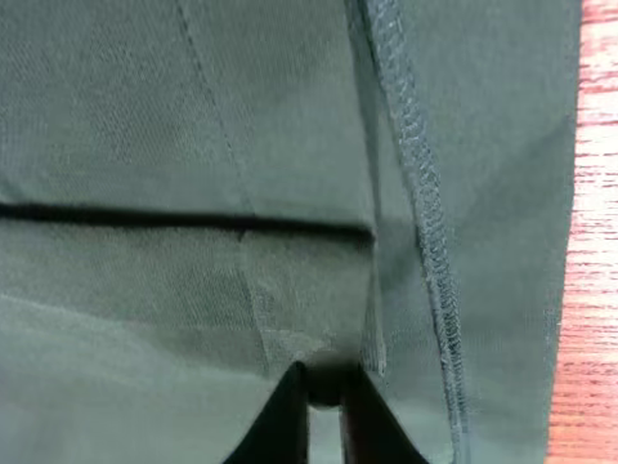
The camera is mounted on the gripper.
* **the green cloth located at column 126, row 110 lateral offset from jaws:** Left 3.2 cm
